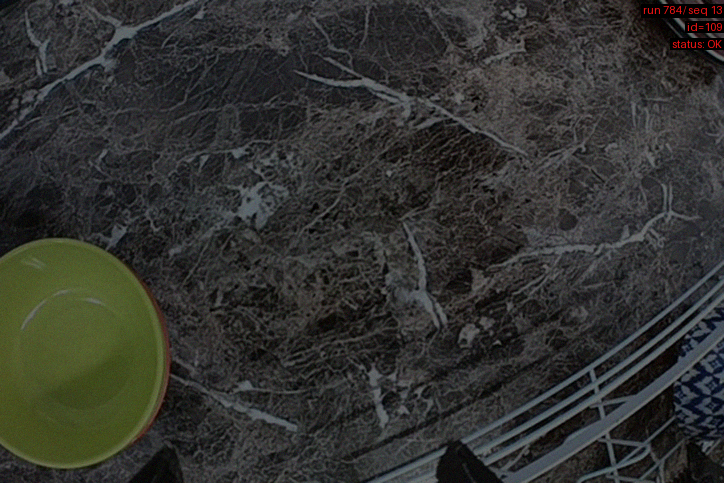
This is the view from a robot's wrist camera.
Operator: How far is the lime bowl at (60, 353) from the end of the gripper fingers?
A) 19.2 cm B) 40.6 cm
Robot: A
